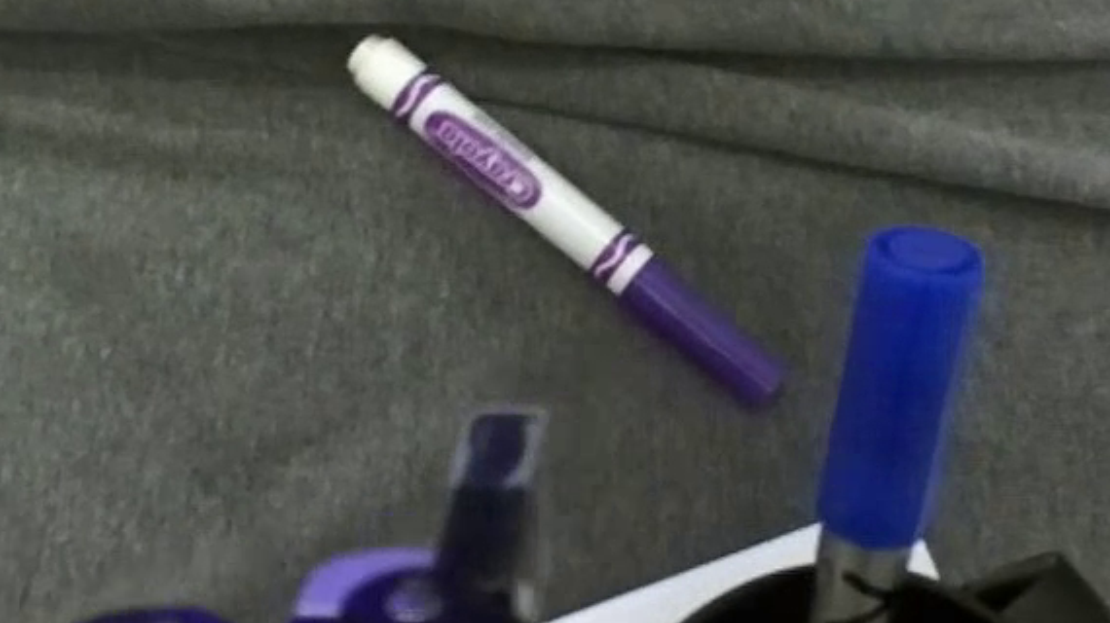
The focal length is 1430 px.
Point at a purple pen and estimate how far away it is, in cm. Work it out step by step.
Position in the image: (571, 222)
Edges: (357, 48), (775, 390)
Apparent size = sqrt((775 - 357)^2 + (390 - 48)^2) = 540 px
Actual size ≈ 13.7 cm
Distance from the camera = focal length * actual size / apparent size = 1430 * 13.7 / 540 = 36.3 cm
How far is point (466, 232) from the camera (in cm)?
36.6
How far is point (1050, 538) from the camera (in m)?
0.36
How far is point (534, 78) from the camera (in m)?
0.38
